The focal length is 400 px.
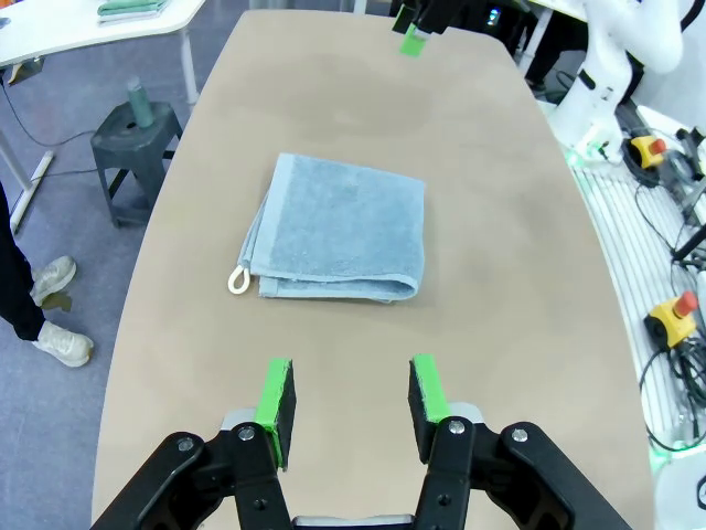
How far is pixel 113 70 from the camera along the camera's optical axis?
6.640ft

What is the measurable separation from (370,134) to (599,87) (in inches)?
21.76

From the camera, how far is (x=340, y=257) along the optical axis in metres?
0.434

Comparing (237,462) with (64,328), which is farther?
(64,328)

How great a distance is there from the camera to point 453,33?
2.549ft

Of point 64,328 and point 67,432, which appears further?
point 64,328

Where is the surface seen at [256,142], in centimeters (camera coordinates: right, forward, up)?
(-12.8, 51.6, 17.7)

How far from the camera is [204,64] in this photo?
6.859 feet

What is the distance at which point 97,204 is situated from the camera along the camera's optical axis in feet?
4.907

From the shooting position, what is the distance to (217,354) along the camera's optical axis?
36.5cm

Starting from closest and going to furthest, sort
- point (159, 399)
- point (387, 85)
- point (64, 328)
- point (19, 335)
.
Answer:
1. point (159, 399)
2. point (387, 85)
3. point (19, 335)
4. point (64, 328)

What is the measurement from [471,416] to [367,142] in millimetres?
486

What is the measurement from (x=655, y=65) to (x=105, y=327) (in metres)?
1.723

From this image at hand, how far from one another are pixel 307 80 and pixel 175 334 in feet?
1.505

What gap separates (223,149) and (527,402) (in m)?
0.484

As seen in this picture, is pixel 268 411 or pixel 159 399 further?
pixel 159 399

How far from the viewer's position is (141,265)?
0.403 meters

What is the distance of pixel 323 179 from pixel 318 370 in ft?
0.791

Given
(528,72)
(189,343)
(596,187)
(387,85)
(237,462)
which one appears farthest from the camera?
(528,72)

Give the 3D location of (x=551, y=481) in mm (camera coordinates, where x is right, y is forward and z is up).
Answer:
(47, 76, -49)

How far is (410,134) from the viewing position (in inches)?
22.01

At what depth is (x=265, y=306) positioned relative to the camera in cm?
39.8

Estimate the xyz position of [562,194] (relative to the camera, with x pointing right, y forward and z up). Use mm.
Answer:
(319, 538, 118)
